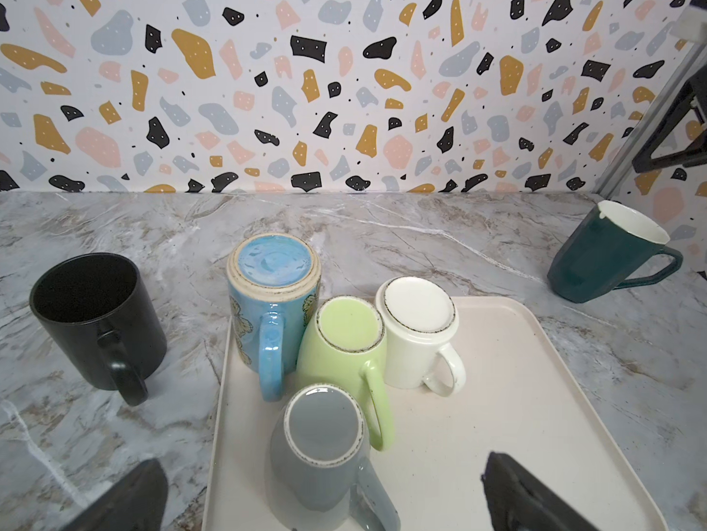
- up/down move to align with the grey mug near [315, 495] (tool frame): down 11.4cm
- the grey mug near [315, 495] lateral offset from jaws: left 0.7cm
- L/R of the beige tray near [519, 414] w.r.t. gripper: right
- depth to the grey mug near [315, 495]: 20.6cm
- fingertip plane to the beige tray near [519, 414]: 18.2cm
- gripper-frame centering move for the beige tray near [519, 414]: right 20.0cm; down 17.0cm
